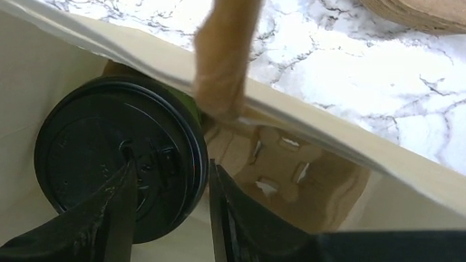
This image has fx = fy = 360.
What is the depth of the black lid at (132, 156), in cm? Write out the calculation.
True size ~ 8.4 cm
Edges: (46, 121), (204, 186)
Size in the image = sqrt((204 - 46)**2 + (186 - 121)**2) = 171 px
Depth = focal length * true size / size in the image = 360 * 8.4 / 171 = 17.7 cm
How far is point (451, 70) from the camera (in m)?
0.289
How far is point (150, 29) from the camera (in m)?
0.298
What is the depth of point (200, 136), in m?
0.176
